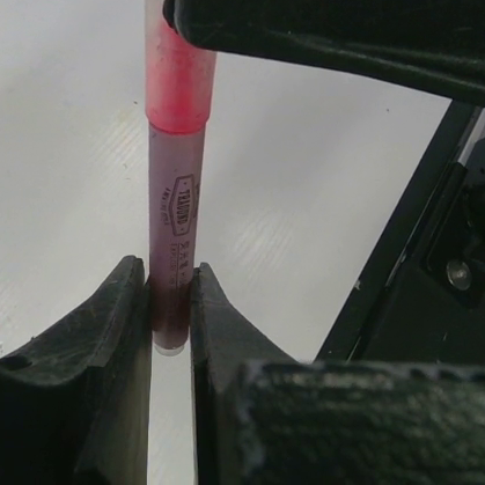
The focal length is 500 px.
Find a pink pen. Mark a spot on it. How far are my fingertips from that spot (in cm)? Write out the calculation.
Where the fingertips would meet: at (171, 268), depth ≈ 14.9 cm
Pink pen: at (178, 63), depth ≈ 8.5 cm
Ahead = object depth - fingertip depth = 8.5 - 14.9 = -6.4 cm
Right of the fingertips ≈ 0.3 cm
Down from the fingertips ≈ -4.2 cm
Straight-line distance = √(ahead² + right² + down²) = √((-6.4)² + 0.3² + (-4.2)²) = 7.7 cm
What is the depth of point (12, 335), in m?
0.329
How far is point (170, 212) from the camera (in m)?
0.109
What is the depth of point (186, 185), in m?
0.105
